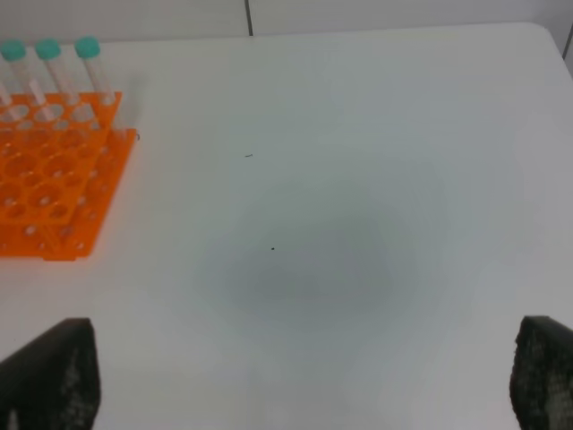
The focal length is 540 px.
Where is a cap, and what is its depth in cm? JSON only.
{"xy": [86, 45], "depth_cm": 41.2}
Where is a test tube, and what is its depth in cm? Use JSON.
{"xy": [48, 51], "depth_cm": 41.1}
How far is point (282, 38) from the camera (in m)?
0.576
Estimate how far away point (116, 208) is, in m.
0.418
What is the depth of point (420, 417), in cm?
31.4
